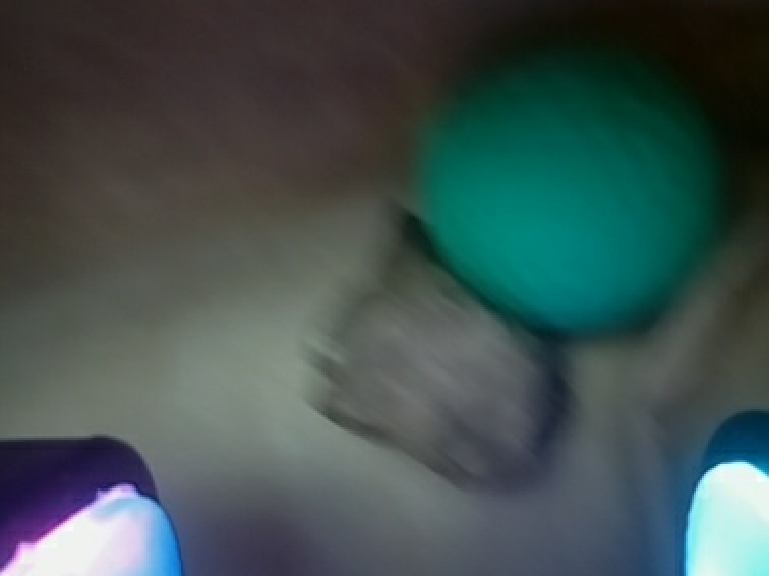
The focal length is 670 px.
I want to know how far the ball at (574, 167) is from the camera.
about 8.7 cm
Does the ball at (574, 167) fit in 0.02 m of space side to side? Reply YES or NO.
NO
